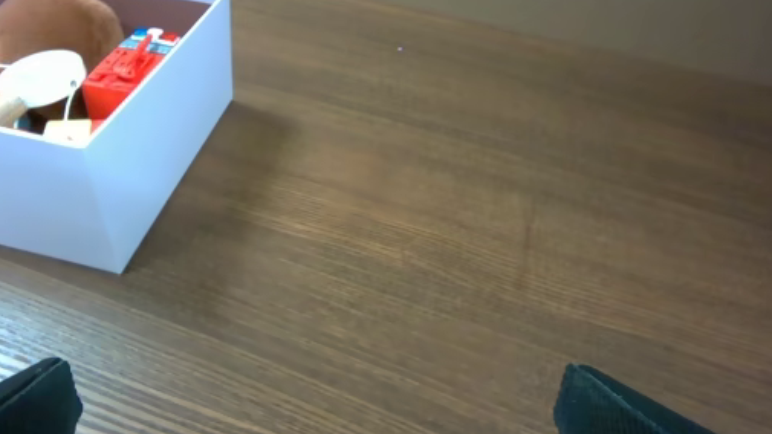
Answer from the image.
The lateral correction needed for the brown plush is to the left.
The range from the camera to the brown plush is 32 centimetres.
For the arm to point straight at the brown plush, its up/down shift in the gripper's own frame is 5 centimetres up.
